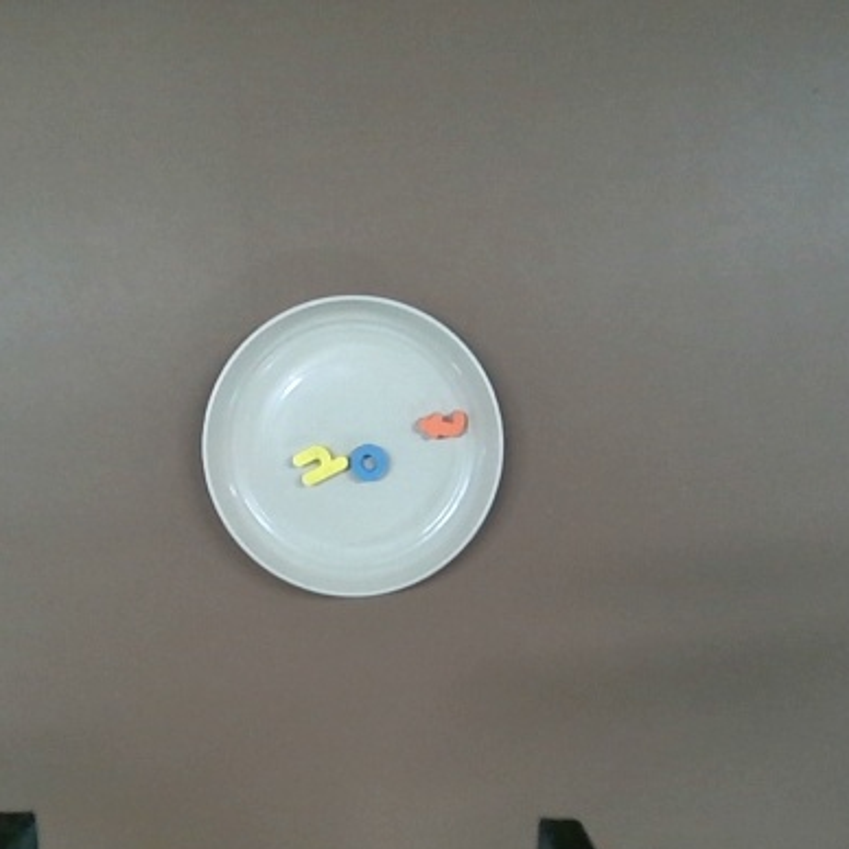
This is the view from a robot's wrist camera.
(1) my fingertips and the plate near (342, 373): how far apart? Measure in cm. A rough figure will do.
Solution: 44 cm
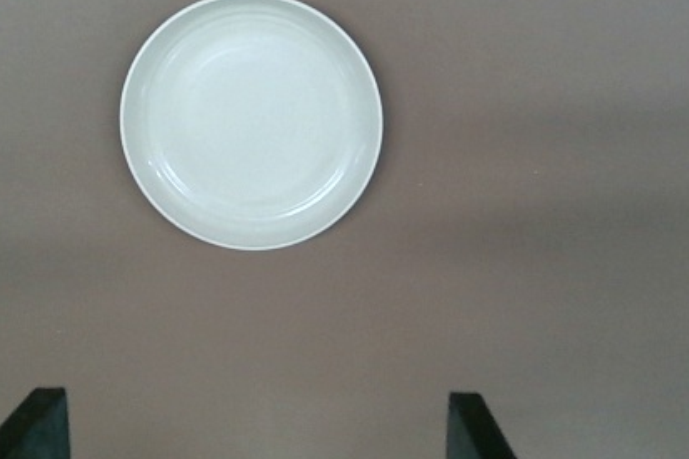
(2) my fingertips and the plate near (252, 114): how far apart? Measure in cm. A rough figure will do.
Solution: 36 cm
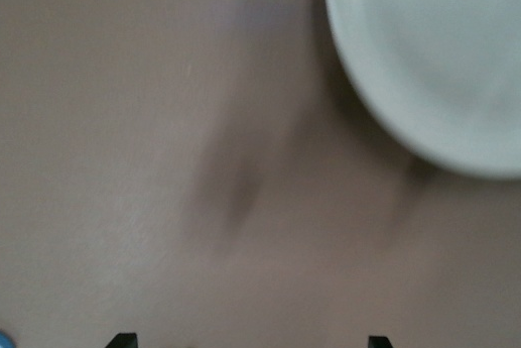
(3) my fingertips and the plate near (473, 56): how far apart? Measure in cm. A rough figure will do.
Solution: 18 cm
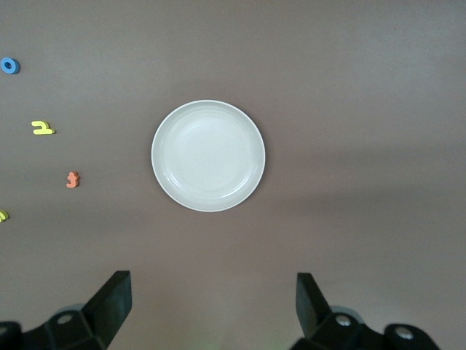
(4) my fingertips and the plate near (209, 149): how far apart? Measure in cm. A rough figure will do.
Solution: 36 cm
